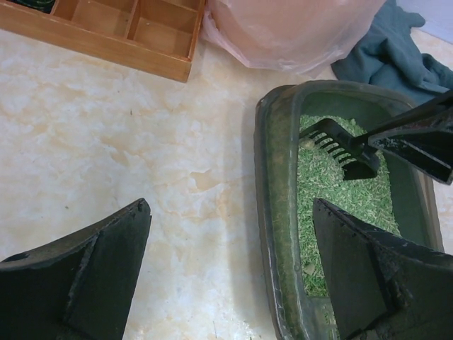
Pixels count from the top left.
- Which side, left or right, should the arm veer to deliberately nudge the orange compartmented wooden tray seen at (148, 35)?
- Left
- Starting at the middle of the photo, does the path to the litter box seen at (301, 316) head towards or away from the right border?
- Towards
- Say the orange compartmented wooden tray seen at (148, 35) is blown leftward. Does it drift toward the edge or the middle of the image?
- The edge
